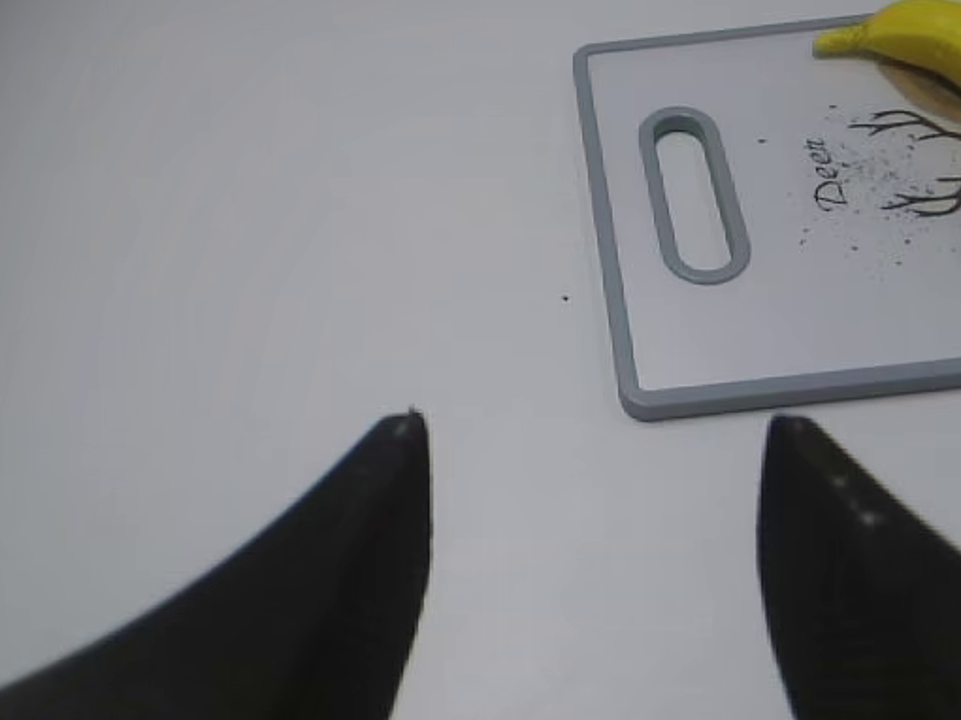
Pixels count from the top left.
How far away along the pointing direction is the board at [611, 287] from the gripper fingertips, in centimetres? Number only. 28.0
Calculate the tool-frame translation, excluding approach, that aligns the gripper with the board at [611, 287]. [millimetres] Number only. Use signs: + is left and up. [-11, -92]
